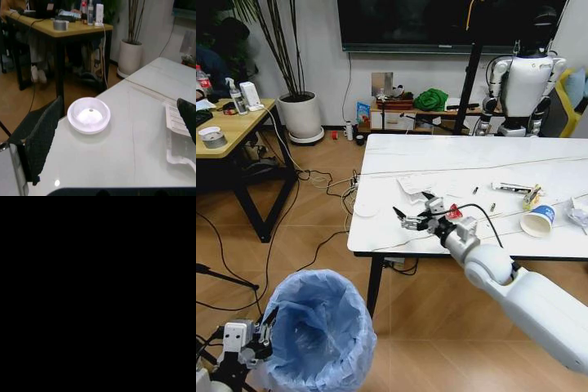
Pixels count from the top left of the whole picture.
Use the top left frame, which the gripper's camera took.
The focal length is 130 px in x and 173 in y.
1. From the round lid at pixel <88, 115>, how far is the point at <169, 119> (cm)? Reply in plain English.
From the round lid at pixel <88, 115> to the point at <169, 119> it is 18.6cm.
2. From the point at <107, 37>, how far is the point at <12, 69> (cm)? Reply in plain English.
From the point at <107, 37> to the point at <12, 69> it is 167.2cm.
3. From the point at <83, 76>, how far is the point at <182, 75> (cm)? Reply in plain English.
From the point at <83, 76> to the point at <182, 75> it is 145.3cm.
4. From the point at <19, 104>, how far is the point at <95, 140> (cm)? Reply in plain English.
From the point at <19, 104> to the point at <95, 140> it is 165.9cm.
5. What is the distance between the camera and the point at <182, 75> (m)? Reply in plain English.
Measured from the camera, the point at <182, 75> is 0.545m away.
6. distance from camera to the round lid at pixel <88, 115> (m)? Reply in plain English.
In camera coordinates, the round lid at pixel <88, 115> has a depth of 0.311m.
